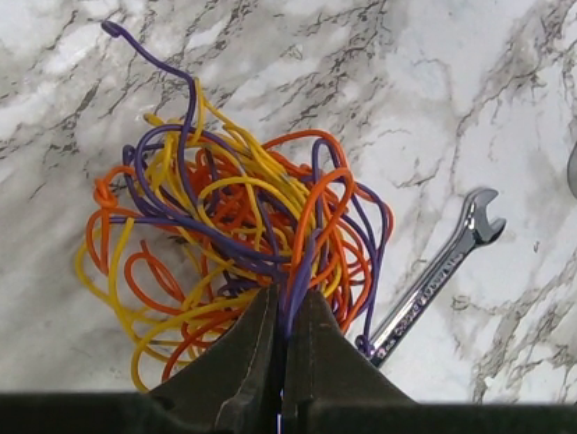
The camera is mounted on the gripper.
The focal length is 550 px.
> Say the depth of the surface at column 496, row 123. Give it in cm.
Approx. 29.3 cm
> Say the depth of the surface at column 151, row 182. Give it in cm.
Approx. 18.1 cm
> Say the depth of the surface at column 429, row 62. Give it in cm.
Approx. 26.8 cm
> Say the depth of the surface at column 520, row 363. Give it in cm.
Approx. 30.5 cm
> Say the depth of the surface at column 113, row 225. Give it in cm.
Approx. 19.3 cm
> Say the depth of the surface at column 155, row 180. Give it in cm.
Approx. 17.9 cm
